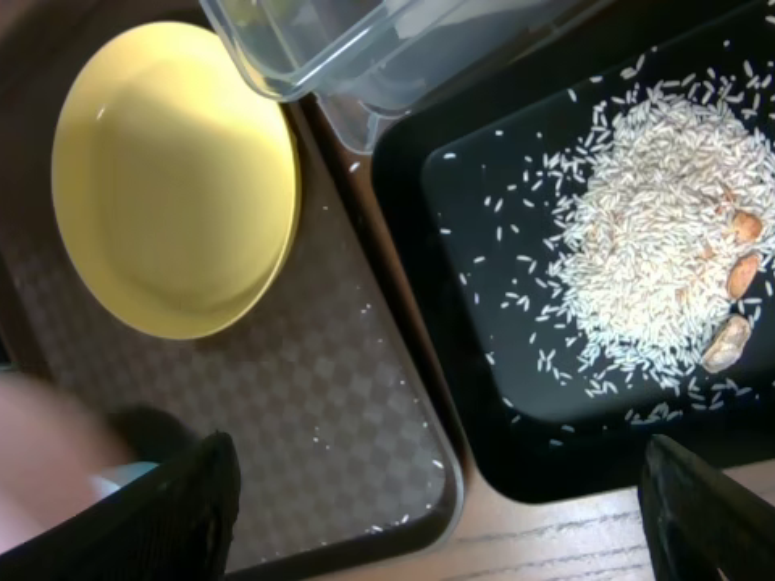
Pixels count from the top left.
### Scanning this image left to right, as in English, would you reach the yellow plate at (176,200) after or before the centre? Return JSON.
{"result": "before"}

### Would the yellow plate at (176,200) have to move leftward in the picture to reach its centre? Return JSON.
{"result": "no"}

